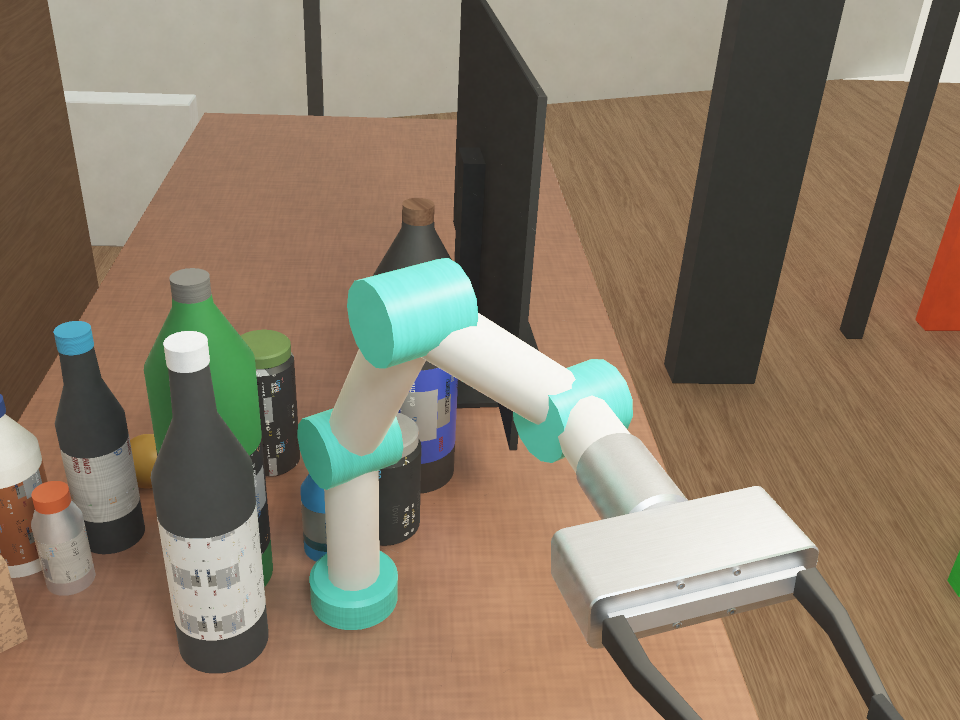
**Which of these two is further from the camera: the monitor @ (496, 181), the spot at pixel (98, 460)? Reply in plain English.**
The monitor @ (496, 181) is the farther one.

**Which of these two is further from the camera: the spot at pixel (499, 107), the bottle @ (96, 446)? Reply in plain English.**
The spot at pixel (499, 107) is the farther one.

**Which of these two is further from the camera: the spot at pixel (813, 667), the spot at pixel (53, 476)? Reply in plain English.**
The spot at pixel (813, 667) is the farther one.

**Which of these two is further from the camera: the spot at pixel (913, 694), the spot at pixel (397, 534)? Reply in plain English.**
The spot at pixel (913, 694) is the farther one.

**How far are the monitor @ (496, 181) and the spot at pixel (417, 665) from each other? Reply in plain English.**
~49.7 centimeters

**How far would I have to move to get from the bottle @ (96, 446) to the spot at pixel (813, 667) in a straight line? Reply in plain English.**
Close to 132.5 centimeters.

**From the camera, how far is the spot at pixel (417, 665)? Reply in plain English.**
It's about 81.5 centimeters away.

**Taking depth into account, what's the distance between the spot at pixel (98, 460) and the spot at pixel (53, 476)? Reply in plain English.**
They're about 18.8 centimeters apart.

